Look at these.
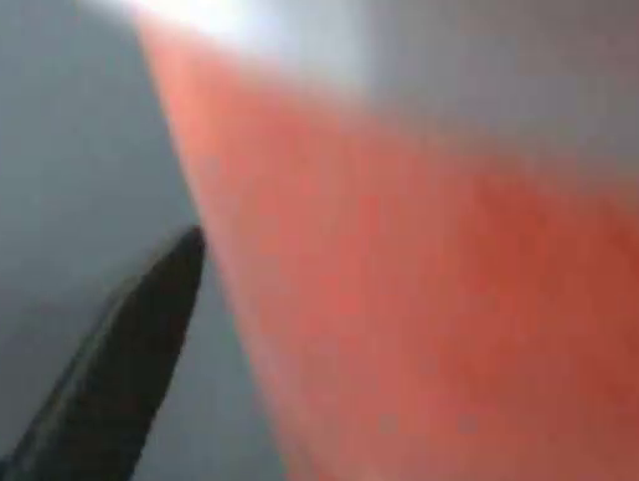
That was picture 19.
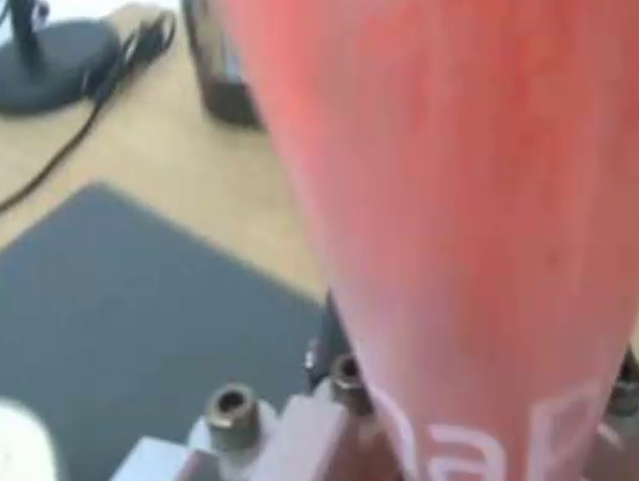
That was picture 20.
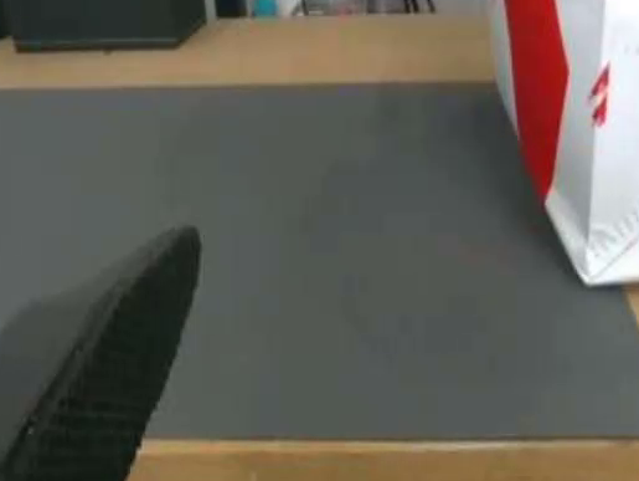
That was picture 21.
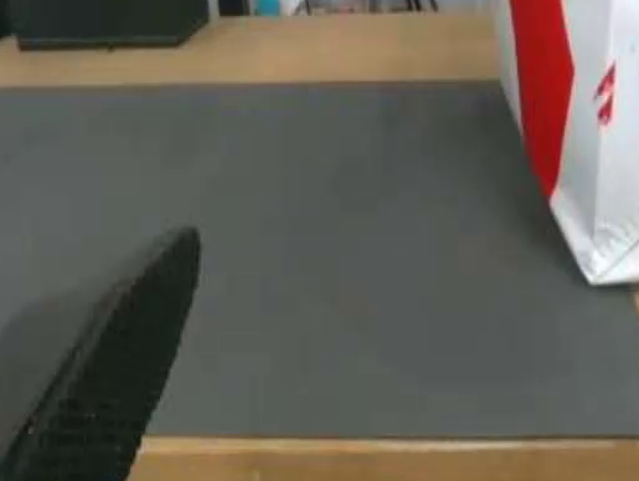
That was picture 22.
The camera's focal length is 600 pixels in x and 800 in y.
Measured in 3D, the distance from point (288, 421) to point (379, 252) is 11.7 centimeters.
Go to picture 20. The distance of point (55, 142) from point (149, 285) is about 24.1 centimeters.
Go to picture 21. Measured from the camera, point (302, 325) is 29.4 centimeters away.
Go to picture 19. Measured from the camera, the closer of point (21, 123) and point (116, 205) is point (116, 205).
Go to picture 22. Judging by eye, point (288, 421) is 24.2 centimeters from the camera.
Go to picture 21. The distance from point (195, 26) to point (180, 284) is 73.9 centimeters.
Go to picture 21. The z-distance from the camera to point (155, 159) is 48.1 centimeters.
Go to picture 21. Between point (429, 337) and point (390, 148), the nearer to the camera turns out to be point (429, 337).
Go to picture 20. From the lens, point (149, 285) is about 46.6 centimeters away.
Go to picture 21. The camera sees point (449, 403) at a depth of 24.2 centimeters.
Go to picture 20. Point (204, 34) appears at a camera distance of 54.3 centimeters.
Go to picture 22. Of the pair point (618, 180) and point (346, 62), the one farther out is point (346, 62).
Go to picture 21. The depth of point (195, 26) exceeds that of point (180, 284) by 69.4 centimeters.
